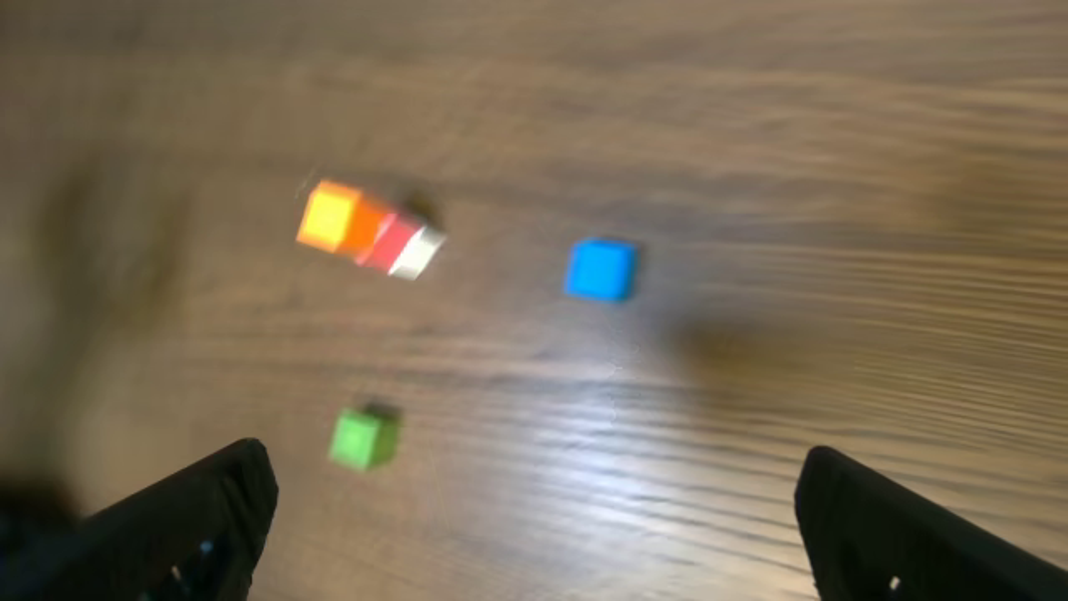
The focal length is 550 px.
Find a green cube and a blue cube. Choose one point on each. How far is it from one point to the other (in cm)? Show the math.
Green cube: at (364, 431), depth ~ 32.1 cm
Blue cube: at (603, 257), depth ~ 28.8 cm
Gap in the image plane ~ 16.9 cm
Depth gap = 32.1 - 28.8 = 3.3 cm
Total distance = sqrt(gap in the image plane**2 + depth gap**2) = sqrt(16.9**2 + 3.3**2) = 17.2 cm
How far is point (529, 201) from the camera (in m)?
0.325
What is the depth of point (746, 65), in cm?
29.7
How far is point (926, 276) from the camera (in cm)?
25.5
